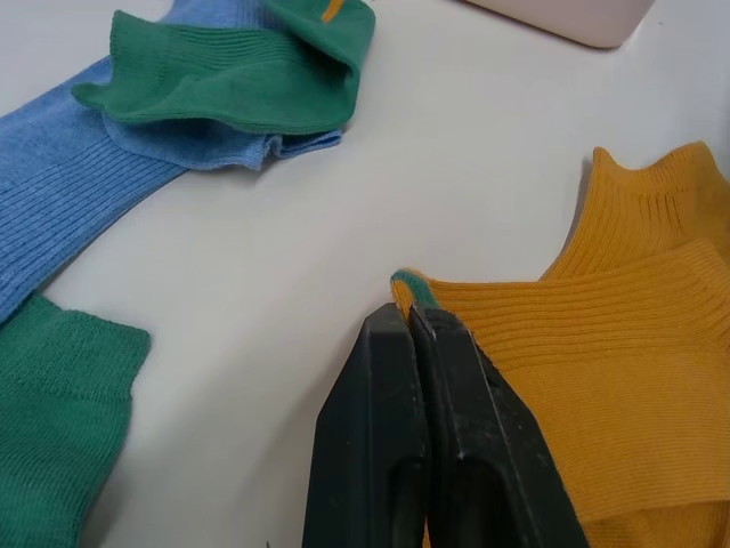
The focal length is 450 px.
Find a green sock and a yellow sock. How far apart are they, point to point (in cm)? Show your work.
Green sock: pixel (290, 82), depth ≈ 19.7 cm
Yellow sock: pixel (614, 354), depth ≈ 13.4 cm
Gap across the image ≈ 15.2 cm
Depth gap = 19.7 − 13.4 = 6.3 cm
Total distance = √(gap across the image² + depth gap²) = √(15.2² + 6.3²) = 16.5 cm
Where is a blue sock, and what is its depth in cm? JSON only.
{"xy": [76, 168], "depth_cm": 16.6}
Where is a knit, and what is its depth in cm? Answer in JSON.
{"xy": [70, 368], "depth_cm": 12.0}
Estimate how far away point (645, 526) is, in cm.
10.7
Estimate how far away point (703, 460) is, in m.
0.115
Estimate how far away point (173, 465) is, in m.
0.116
